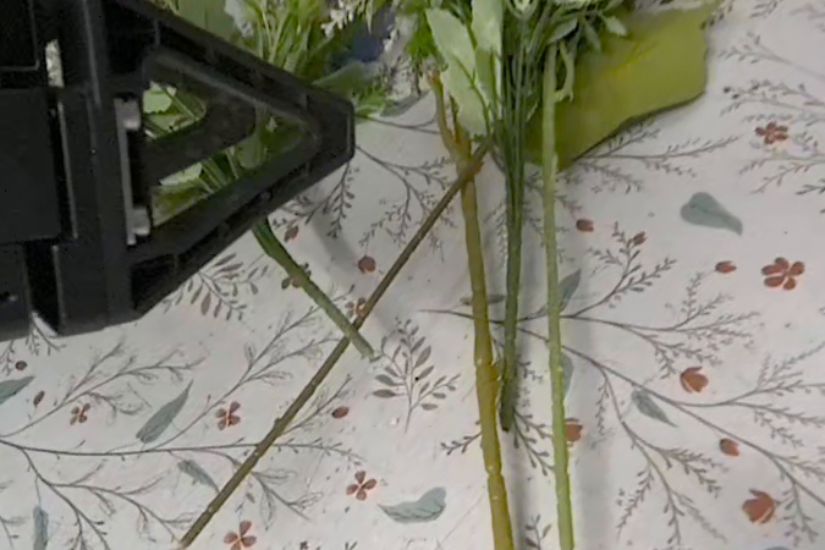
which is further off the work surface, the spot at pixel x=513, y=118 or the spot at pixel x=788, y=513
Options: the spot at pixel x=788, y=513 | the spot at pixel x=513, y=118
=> the spot at pixel x=513, y=118
